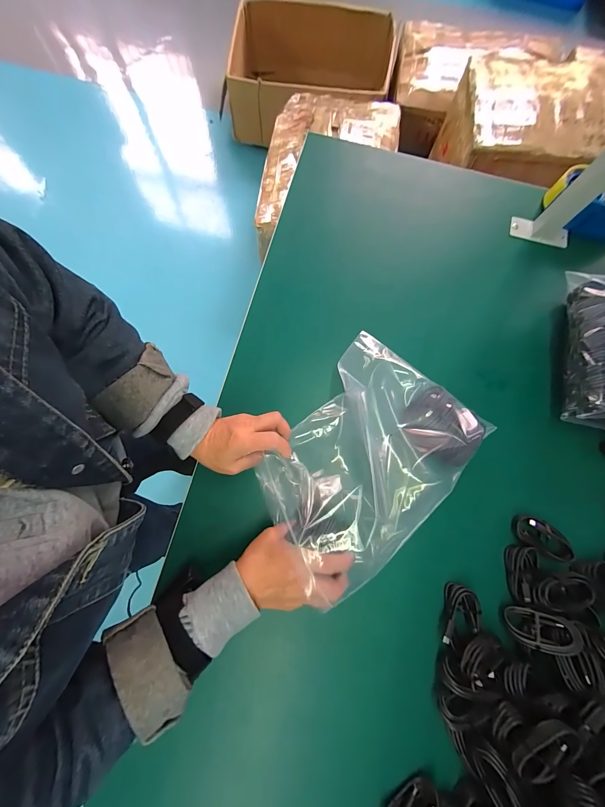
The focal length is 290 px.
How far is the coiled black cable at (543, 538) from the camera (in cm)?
39.1
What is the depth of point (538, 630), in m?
0.349
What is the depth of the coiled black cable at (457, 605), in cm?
36.9
